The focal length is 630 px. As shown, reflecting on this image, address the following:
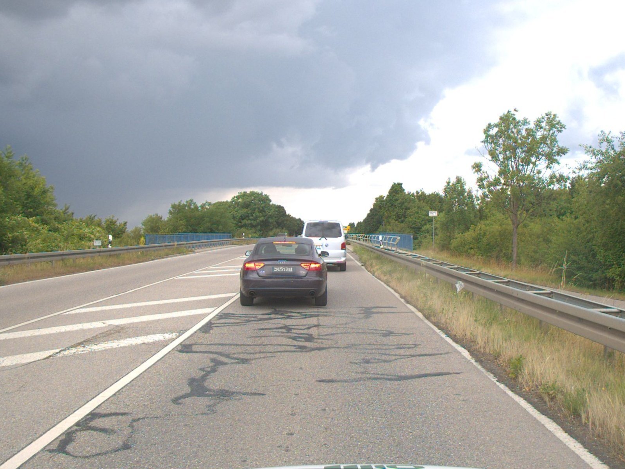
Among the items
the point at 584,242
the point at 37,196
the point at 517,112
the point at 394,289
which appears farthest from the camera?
the point at 37,196

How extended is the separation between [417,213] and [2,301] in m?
66.6

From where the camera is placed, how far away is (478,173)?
27.4 meters

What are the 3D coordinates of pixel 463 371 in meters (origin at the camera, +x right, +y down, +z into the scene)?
(1.71, 1.47, 7.04)

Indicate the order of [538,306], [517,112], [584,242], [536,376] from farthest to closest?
[517,112] > [584,242] > [538,306] > [536,376]

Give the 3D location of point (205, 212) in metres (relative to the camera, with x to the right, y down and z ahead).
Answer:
(-12.31, -2.40, 73.17)

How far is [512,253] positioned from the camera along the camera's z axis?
28482 mm

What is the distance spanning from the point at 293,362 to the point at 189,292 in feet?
30.6

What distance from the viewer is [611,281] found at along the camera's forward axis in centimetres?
1873

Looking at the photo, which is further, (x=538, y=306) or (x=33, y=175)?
(x=33, y=175)

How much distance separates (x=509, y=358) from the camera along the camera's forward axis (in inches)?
285

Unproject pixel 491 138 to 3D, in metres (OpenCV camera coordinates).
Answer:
(7.51, -3.83, 26.13)

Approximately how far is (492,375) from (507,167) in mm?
18540

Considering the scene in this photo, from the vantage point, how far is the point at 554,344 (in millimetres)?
7299

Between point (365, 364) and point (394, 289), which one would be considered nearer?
point (365, 364)

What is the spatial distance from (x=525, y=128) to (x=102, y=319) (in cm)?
2046

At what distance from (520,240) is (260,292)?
19782mm

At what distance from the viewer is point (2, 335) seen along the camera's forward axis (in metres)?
9.53

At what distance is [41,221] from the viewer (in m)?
32.6

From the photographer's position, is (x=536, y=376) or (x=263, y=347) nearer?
(x=536, y=376)

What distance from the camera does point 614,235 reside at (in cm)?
1723

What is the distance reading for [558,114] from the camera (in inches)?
987

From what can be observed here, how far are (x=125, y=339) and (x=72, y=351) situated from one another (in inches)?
36.0
